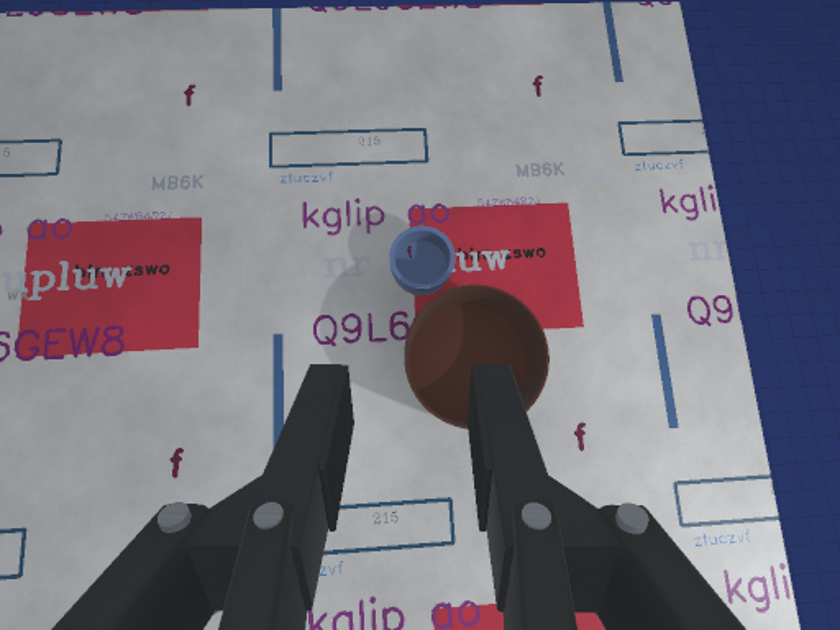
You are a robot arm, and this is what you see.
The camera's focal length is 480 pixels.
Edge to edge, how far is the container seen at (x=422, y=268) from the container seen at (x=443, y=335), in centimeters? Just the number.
0.8
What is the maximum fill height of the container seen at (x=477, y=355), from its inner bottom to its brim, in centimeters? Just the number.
3.3
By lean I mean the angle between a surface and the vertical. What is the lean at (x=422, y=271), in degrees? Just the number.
90
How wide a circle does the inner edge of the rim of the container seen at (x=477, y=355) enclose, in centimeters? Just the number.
7.2
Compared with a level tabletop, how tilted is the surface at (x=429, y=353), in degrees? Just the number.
0
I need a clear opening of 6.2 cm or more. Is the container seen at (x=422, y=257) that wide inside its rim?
no
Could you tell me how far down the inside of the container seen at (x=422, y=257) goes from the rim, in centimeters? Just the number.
1.5
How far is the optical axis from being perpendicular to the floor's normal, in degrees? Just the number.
78
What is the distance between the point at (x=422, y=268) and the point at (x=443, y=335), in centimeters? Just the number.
4.2
